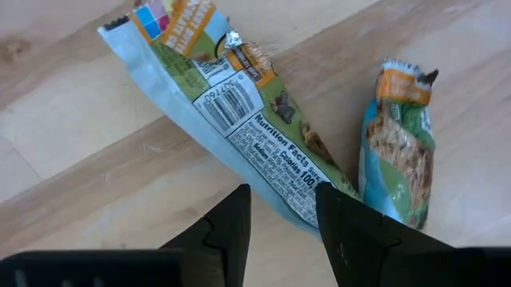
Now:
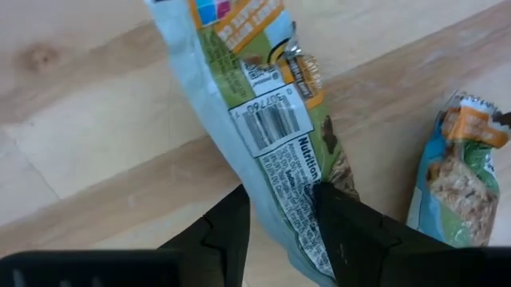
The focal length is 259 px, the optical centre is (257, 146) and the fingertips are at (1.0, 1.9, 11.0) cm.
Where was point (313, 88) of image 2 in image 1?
[261, 70]
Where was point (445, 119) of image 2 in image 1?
[378, 82]
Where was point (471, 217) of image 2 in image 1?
[407, 168]
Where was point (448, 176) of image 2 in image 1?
[381, 131]
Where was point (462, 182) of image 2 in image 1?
[394, 136]
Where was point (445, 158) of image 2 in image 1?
[377, 115]
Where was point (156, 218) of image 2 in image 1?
[132, 192]
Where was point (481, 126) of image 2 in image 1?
[411, 88]
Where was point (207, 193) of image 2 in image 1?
[179, 164]
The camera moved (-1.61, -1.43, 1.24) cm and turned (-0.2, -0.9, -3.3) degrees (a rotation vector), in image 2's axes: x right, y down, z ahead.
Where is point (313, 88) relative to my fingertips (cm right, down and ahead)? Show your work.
Match in image 1: (261, 70)
Lens distortion: small
Without the rotation = (261, 70) rotated by (0.2, 0.9, 3.3) degrees = (269, 69)
Shift in x = 269 − 313 = -44 px
Pixels from centre = 269 − 257 = 12 px
Depth = (focal length × move right − pixels from centre × move ahead) / shift = (259 × (-1.61) − 12 × 1.24) / (-44) = (-416.99 − 14.88) / (-44) = -431.87 / (-44) = 9.8 cm
Right of the camera = (x − centre x) × depth / focal length = (313 − 257) × 9.8 / 259 = 2.1 cm
Down from the camera = (y − centre y) × depth / focal length = (88 − 146) × 9.8 / 259 = -2.2 cm
From the fingertips = (right, down, depth) − fingertips = (2.1, -2.2, 9.8) − (1.0, 1.9, 11.0) = (1.1, -4.1, -1.2) cm
Is that point where the fingertips would close? no
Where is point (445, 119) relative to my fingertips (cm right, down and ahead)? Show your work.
Match in image 1: (378, 82)
Lens distortion: small
Without the rotation = (378, 82) rotated by (0.2, 0.9, 3.3) degrees = (387, 88)
Shift in x = 387 − 445 = -58 px
Pixels from centre = 387 − 257 = 130 px
Depth = (focal length × move right − pixels from centre × move ahead) / shift = (259 × (-1.61) − 130 × 1.24) / (-58) = (-416.99 − 161.2) / (-58) = -578.19 / (-58) = 10.0 cm
Right of the camera = (x − centre x) × depth / focal length = (445 − 257) × 10.0 / 259 = 7.3 cm
Down from the camera = (y − centre y) × depth / focal length = (119 − 146) × 10.0 / 259 = -1.0 cm
From the fingertips = (right, down, depth) − fingertips = (7.3, -1.0, 10.0) − (1.0, 1.9, 11.0) = (6.3, -2.9, -1.0) cm
Is that point where the fingertips would close? no
